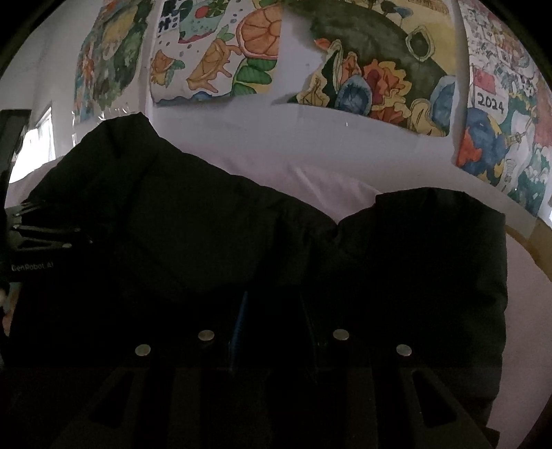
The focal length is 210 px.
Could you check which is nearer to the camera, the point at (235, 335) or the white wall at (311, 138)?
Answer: The point at (235, 335)
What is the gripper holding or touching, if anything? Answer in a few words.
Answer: a black cloth
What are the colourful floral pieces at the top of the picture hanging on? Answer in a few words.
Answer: a white wall
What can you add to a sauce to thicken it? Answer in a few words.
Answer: cornstarch mixed with water
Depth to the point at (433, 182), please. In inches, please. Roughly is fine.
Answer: About 9 in
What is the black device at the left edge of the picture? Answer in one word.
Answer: camera
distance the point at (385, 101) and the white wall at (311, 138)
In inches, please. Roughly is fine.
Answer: About 5 in
